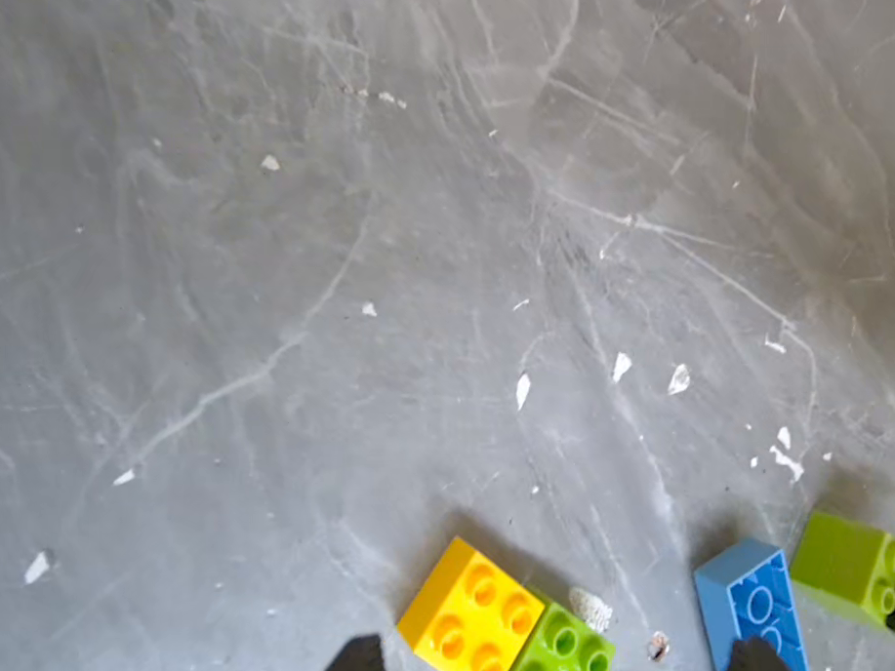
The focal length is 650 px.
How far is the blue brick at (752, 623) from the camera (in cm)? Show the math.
Actual span ≈ 3.6 cm
Endpoints: (707, 634), (794, 614)
Span in pixels = √((794 - 707)² + (634 - 614)²) = 89 px
Distance = focal length × actual span / span in pixels = 650 × 3.6 / 89 = 26.3 cm
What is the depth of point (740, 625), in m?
0.255
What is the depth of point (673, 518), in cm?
26.3
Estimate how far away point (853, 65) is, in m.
0.331
